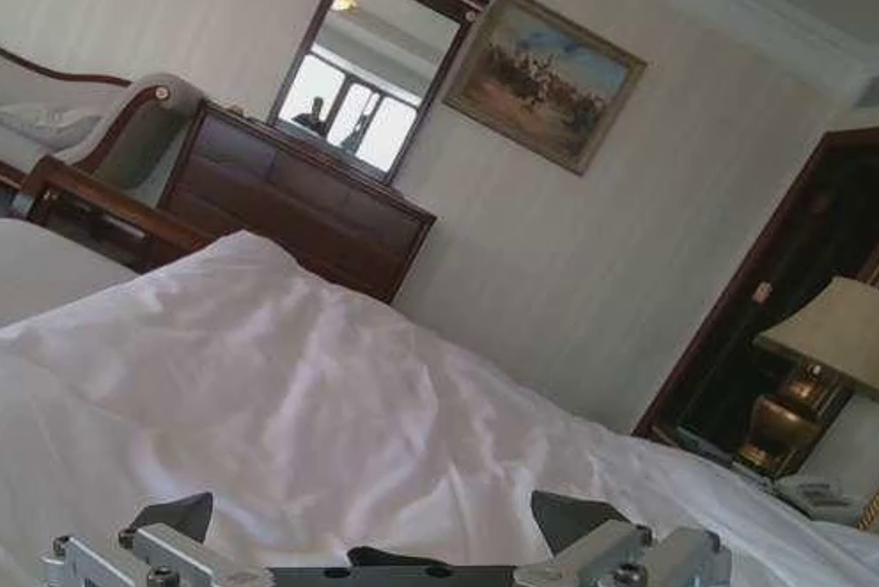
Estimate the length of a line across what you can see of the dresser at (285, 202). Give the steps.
Real size: about 110.7 cm
Opposite edges: (181, 153), (410, 262)
Size in the image = sqrt((410 - 181)^2 + (262 - 153)^2) = 254 px
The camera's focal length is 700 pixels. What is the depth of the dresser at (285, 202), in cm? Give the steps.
Distance from the camera = focal length * real size / size in the image = 700 * 110.7 / 254 = 305.1 cm
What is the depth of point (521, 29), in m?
3.312
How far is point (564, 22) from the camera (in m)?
3.301
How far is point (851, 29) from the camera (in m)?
3.168
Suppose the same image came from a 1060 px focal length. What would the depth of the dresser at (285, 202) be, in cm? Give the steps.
Distance from the camera = focal length * real size / size in the image = 1060 * 110.7 / 254 = 462.0 cm
